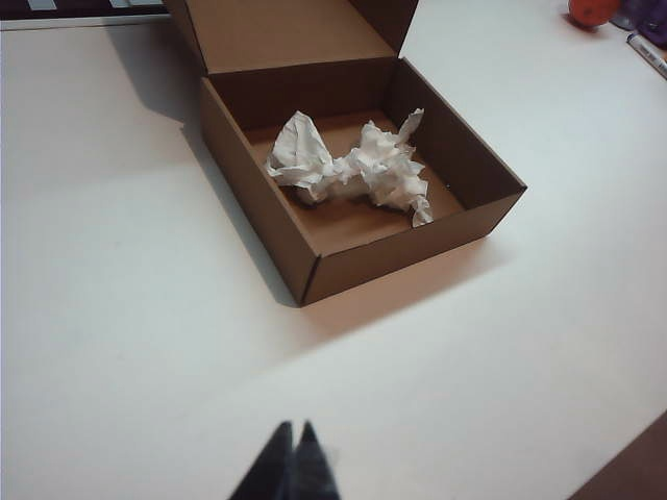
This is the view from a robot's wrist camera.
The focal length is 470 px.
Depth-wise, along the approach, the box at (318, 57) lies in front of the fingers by 39.0cm.
